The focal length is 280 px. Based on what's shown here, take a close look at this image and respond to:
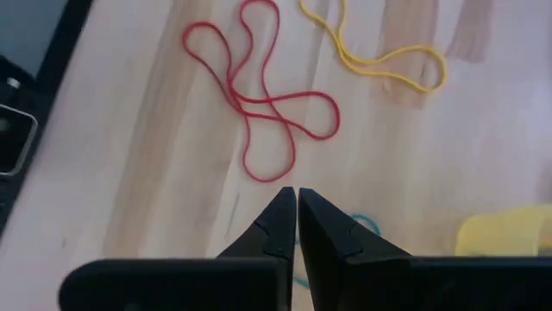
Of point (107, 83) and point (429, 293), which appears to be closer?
point (429, 293)

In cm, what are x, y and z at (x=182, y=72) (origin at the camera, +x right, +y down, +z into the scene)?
(-7.1, -6.3, 21.5)

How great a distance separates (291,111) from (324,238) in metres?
0.150

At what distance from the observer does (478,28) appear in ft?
0.742

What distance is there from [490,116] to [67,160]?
1.043 ft

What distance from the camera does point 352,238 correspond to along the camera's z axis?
0.219 feet

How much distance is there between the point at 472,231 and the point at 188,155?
0.210 m

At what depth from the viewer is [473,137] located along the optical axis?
21.0cm

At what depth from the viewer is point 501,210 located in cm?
20.1

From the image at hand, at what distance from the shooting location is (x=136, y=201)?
19.8 cm

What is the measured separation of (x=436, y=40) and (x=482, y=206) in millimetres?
132

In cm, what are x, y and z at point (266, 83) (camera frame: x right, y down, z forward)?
(-0.6, -5.4, 21.5)

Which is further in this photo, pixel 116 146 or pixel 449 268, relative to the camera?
pixel 116 146

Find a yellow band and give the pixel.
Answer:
(377, 61)

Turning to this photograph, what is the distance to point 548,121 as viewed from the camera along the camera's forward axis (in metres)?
0.213

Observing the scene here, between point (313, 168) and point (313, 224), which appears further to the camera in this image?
point (313, 168)

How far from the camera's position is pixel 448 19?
0.227 meters

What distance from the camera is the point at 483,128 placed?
0.211 m
